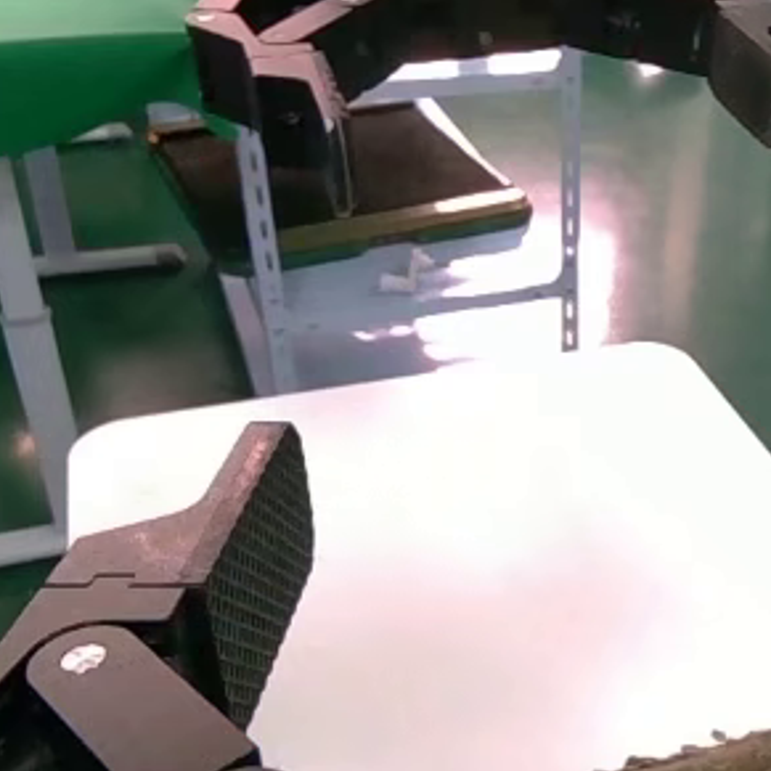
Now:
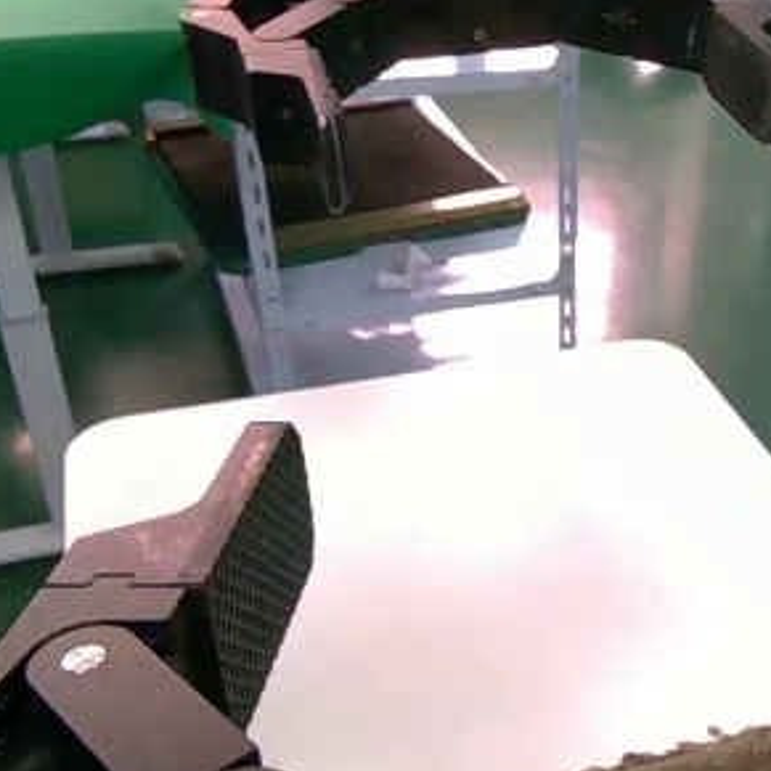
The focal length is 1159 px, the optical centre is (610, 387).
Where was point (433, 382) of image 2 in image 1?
[435, 384]
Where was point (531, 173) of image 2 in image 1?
[533, 175]
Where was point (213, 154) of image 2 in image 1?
[215, 156]
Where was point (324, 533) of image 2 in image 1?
[323, 534]
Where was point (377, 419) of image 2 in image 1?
[379, 421]
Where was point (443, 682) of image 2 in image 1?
[446, 684]
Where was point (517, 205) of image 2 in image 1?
[520, 207]
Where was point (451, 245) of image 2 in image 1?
[453, 247]
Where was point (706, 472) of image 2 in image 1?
[708, 475]
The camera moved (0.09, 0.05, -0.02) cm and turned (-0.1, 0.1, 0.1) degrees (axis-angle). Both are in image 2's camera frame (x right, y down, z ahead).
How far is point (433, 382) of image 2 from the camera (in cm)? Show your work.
Same point in image 1: (435, 384)
Lens distortion: small
With the camera's turn undone = (435, 384) rotated by (0.1, -0.1, -0.1) degrees = (433, 382)
Parallax in x = 433 - 433 = 0 px, too small to triangulate
Estimated depth ≈ 111.5 cm
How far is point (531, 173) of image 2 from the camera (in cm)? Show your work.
Same point in image 1: (533, 175)
Lens distortion: small
With the camera's turn undone = (533, 175) rotated by (0.1, -0.1, -0.1) degrees = (531, 173)
Parallax in x = 531 - 531 = 0 px, too small to triangulate
Estimated depth ≈ 321.6 cm
